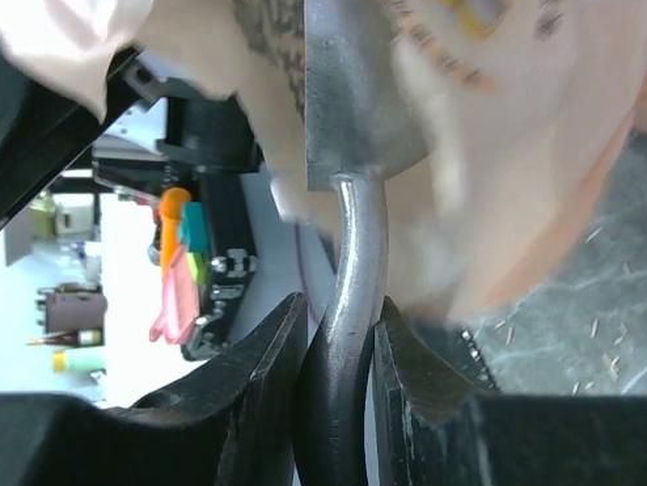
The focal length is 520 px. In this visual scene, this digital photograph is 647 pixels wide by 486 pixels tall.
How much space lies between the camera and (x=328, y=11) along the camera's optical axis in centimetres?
11.2

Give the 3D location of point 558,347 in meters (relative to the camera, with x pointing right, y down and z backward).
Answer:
(0.122, 0.054, -0.259)

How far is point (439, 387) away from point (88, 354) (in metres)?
2.68

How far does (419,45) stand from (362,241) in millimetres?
46

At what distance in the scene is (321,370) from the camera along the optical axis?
11.5cm

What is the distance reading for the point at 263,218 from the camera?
2.264ft

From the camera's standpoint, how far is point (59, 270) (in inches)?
112.38

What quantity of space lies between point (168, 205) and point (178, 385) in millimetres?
731

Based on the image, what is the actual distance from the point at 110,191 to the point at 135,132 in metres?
1.05

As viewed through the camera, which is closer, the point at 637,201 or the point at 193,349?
the point at 637,201

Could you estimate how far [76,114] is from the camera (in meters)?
0.19

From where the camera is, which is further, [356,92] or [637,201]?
[637,201]

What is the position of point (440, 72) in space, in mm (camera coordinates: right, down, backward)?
(25, -36, -108)

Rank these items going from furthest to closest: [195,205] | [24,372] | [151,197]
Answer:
[24,372], [151,197], [195,205]

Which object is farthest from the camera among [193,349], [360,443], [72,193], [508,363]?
[72,193]

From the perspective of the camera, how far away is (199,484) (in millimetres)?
57

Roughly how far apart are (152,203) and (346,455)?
2.873ft

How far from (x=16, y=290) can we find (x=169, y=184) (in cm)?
237.4

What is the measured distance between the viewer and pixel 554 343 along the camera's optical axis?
261 millimetres

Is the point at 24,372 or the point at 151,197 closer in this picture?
the point at 151,197

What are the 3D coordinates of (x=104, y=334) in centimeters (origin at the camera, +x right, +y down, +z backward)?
(-105.7, 44.3, -255.4)

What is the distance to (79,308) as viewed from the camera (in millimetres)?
2530

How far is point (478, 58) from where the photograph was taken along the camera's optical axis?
0.11m
